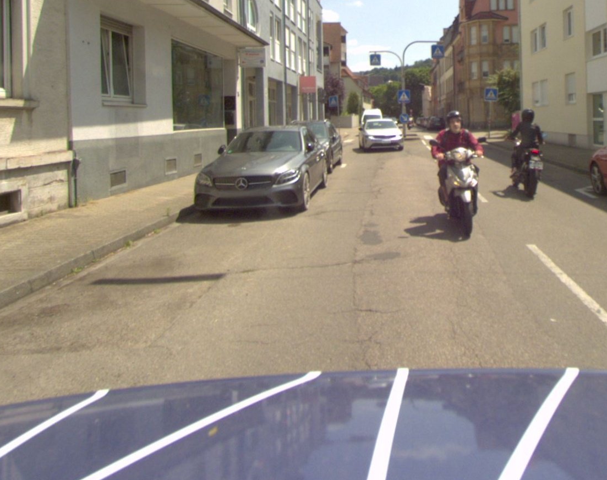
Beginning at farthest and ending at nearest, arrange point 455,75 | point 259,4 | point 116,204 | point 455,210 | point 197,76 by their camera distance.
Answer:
point 455,75 > point 259,4 > point 197,76 > point 116,204 > point 455,210

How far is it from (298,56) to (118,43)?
19.3m

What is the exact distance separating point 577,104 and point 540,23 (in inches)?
254

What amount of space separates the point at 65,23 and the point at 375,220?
603 cm

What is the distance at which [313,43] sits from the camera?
111ft

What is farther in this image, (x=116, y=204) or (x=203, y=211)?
(x=116, y=204)

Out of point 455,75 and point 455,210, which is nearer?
point 455,210

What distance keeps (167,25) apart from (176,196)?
4.19 meters

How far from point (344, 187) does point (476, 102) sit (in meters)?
39.1

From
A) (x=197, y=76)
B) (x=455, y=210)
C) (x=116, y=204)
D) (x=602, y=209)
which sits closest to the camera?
(x=455, y=210)

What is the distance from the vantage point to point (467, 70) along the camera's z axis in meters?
46.0

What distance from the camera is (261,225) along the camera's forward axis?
8.55m

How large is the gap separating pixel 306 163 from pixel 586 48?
13.9 meters

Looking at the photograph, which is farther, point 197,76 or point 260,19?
point 260,19

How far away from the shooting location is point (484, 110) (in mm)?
45048

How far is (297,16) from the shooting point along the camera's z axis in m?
28.1

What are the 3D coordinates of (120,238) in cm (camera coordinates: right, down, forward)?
(-239, -10, 772)

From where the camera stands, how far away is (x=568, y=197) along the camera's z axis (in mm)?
9140

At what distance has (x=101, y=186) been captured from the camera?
10.1 meters

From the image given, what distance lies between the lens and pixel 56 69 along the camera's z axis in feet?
28.4

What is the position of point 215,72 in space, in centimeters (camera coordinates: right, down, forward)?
(-292, -570, 1731)

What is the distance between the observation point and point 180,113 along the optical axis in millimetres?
14207

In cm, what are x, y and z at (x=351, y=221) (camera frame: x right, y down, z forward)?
(84, -30, 831)
